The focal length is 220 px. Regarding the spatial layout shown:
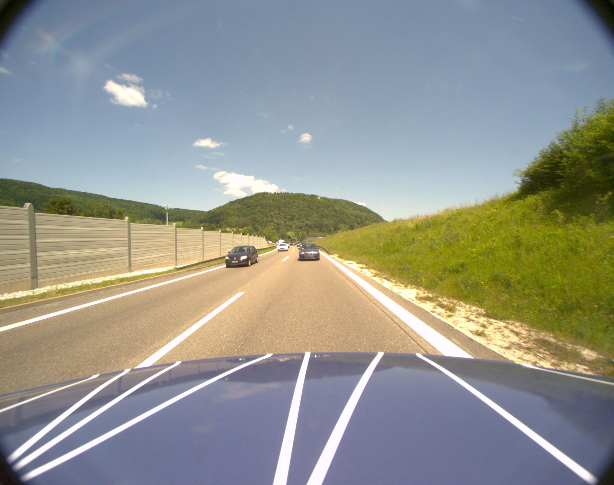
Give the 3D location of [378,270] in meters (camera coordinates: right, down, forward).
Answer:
(3.75, 1.35, 11.54)

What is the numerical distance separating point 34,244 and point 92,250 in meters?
2.07

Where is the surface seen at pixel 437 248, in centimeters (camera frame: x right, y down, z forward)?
(765, 18, 1273)

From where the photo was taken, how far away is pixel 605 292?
4.29m

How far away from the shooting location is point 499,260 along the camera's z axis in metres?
7.68

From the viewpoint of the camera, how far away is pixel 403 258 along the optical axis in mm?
12523

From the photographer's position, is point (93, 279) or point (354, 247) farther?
point (354, 247)

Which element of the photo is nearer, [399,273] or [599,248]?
[599,248]

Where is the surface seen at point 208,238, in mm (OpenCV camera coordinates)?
(-9541, -634, 20718)

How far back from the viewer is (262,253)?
33783 millimetres

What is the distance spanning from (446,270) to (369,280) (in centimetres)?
308

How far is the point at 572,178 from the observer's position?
10910 mm

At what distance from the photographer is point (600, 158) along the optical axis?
31.4ft

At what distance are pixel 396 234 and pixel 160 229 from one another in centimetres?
1953

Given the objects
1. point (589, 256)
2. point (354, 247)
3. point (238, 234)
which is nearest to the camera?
point (589, 256)

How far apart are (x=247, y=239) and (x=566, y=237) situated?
108 ft

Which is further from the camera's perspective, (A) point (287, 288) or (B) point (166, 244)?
(B) point (166, 244)

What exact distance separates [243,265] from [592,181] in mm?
16587

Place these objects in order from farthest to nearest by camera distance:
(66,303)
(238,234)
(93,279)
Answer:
(238,234)
(93,279)
(66,303)

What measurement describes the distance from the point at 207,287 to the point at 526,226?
46.2ft

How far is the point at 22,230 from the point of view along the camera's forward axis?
24.4 ft

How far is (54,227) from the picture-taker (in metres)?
8.35

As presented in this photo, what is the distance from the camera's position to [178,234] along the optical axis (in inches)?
632
